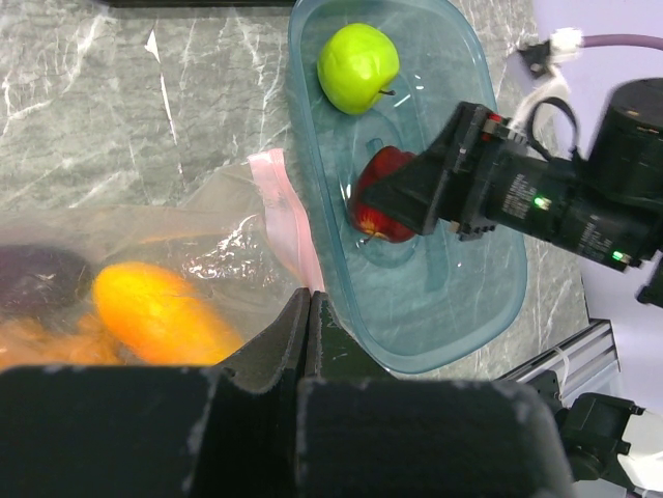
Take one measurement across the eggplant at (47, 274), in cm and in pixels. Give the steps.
Physical size: about 4.7 cm
Endpoints: (47, 246), (47, 310)
Apparent size = 310 - 246 = 64 px
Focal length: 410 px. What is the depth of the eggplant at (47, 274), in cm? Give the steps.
Depth = focal length * physical size / apparent size = 410 * 4.7 / 64 = 30.1 cm
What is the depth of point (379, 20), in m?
0.474
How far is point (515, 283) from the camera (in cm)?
57.0
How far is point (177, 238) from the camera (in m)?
0.337
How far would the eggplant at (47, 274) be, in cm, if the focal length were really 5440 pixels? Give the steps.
Depth = focal length * physical size / apparent size = 5440 * 4.7 / 64 = 399.5 cm
